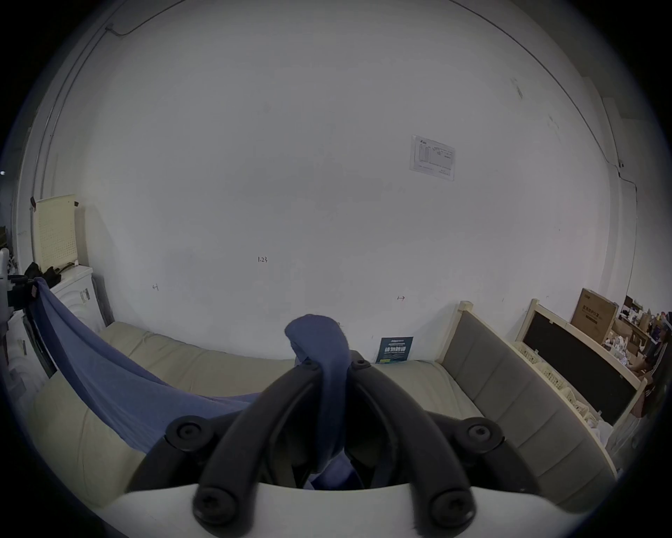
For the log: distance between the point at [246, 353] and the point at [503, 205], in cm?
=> I get 152.4 cm.
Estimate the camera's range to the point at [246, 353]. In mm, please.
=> About 864 mm from the camera.
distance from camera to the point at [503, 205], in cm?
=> Close to 76.4 cm.
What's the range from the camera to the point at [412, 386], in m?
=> Approximately 0.725 m.
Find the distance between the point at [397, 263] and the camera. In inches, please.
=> The point at [397, 263] sits about 31.8 in away.
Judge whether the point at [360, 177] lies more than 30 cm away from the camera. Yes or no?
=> yes
